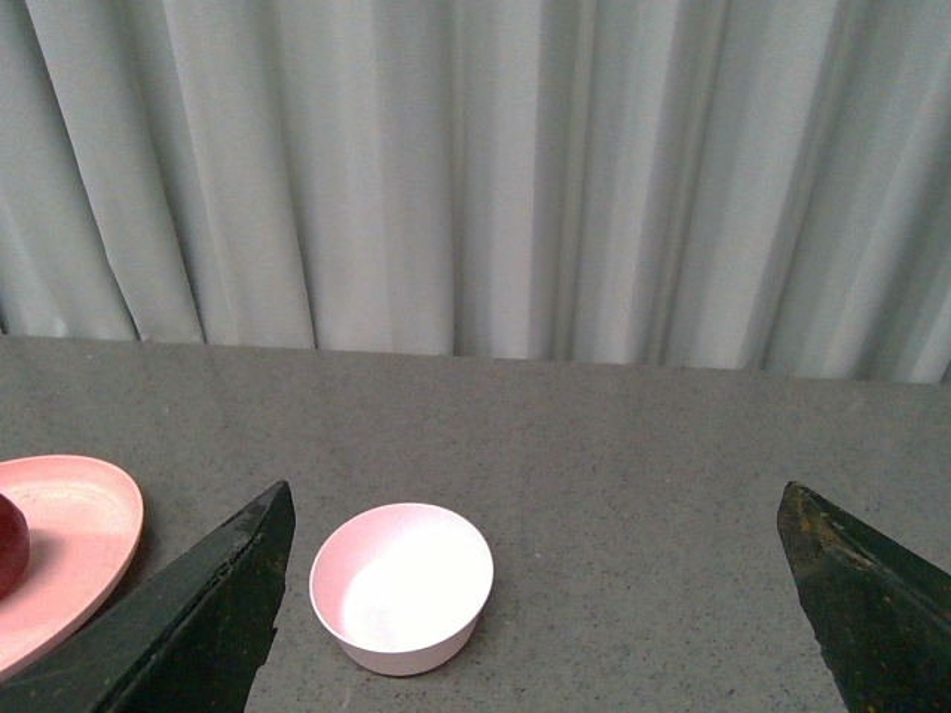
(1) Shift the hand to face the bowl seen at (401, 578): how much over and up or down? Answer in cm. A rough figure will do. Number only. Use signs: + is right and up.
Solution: [-6, -29]
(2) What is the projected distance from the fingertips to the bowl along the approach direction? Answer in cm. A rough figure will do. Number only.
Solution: 23
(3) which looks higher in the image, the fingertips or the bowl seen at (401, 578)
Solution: the fingertips
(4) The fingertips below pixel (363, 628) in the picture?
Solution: no
